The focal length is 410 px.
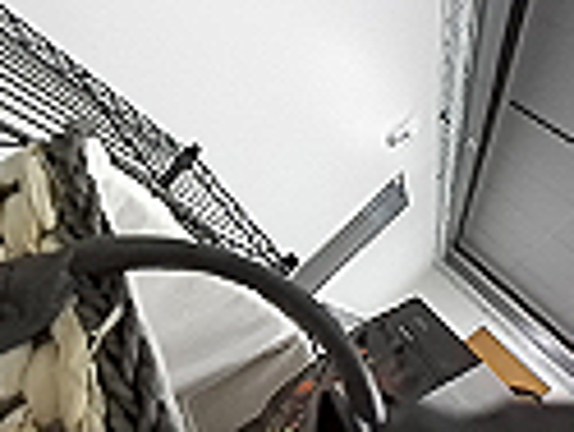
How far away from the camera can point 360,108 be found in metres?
1.195

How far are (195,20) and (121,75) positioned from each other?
0.497 feet

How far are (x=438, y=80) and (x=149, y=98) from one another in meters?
1.034

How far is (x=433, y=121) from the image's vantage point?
1.587m

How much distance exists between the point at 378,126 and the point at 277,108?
0.493 meters

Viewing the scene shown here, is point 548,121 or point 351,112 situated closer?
point 351,112

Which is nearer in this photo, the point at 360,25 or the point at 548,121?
the point at 360,25

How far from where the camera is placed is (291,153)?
3.701 feet

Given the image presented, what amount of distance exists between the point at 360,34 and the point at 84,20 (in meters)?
0.624

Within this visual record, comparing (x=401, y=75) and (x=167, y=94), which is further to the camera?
(x=401, y=75)

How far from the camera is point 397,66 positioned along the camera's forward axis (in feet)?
3.840

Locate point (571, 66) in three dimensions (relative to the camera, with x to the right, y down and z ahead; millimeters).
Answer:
(1034, -542, 1546)

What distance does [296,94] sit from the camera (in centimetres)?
96.9

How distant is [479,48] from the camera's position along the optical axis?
1.331m

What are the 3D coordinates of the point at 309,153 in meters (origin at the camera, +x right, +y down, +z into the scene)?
(0.065, -0.177, 1.187)

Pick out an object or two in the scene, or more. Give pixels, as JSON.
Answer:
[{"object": "dark looped handle", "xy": [236, 278]}]

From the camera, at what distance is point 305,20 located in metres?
0.838

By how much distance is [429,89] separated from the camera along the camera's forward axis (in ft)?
4.564
